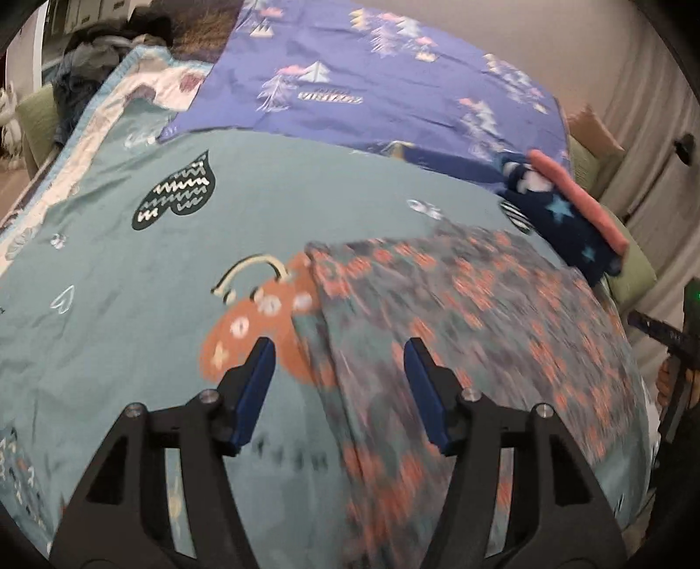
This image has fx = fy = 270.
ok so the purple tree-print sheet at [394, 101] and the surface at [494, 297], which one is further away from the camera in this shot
The purple tree-print sheet at [394, 101]
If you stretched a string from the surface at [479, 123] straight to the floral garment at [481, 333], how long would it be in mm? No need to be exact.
822 millimeters
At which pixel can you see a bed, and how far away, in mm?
[131, 272], 259 millimeters
